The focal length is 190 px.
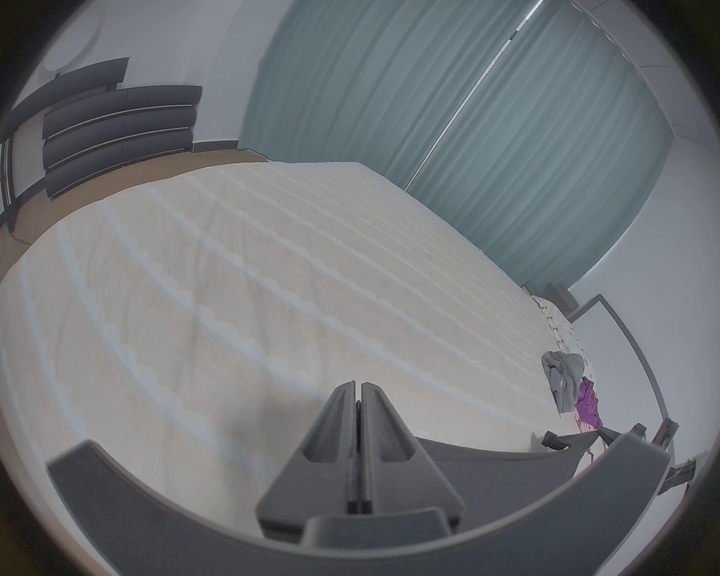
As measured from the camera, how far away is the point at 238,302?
0.177 metres

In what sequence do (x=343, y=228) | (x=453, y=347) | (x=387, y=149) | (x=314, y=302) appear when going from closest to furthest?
1. (x=314, y=302)
2. (x=453, y=347)
3. (x=343, y=228)
4. (x=387, y=149)

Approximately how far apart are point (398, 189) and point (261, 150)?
4.779 ft

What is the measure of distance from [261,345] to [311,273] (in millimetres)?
119

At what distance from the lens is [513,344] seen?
0.439 metres

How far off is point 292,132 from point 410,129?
0.960 metres

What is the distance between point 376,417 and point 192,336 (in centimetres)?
16.6

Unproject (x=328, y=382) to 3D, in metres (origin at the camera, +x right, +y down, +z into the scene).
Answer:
(-0.030, 0.089, 0.171)

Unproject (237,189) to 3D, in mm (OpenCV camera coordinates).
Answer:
(-226, -181, 298)

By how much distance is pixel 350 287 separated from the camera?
0.893 ft

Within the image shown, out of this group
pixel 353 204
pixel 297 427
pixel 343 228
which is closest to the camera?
pixel 297 427

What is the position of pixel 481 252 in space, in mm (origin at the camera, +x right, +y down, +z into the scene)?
(709, -205, 1015)

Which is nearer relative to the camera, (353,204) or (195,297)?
(195,297)

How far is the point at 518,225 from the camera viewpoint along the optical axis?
1167mm

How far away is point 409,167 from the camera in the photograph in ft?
3.958

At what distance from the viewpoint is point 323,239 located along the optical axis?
318 millimetres

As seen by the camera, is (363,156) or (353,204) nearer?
(353,204)

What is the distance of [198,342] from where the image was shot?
134 mm

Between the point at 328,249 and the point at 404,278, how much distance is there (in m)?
0.151

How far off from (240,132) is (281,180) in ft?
6.139

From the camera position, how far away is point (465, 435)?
0.193 metres

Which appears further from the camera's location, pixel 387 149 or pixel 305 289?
pixel 387 149

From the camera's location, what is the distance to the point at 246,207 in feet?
0.910
